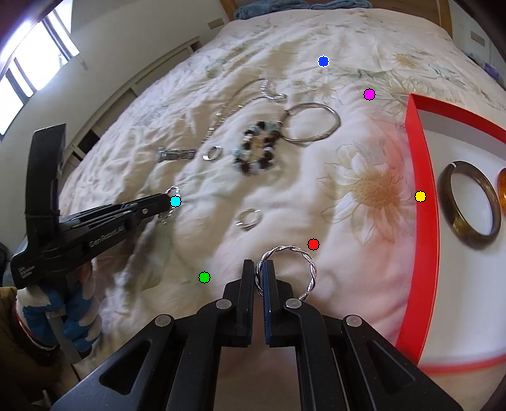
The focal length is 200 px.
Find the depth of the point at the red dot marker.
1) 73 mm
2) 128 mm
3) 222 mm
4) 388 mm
2
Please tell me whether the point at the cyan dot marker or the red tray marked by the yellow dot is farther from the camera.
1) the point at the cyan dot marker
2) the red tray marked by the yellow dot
1
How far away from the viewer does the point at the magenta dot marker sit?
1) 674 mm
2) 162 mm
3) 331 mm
2
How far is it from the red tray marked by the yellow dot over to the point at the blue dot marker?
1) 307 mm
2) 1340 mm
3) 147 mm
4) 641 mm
1
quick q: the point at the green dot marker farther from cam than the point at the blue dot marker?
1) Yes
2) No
2
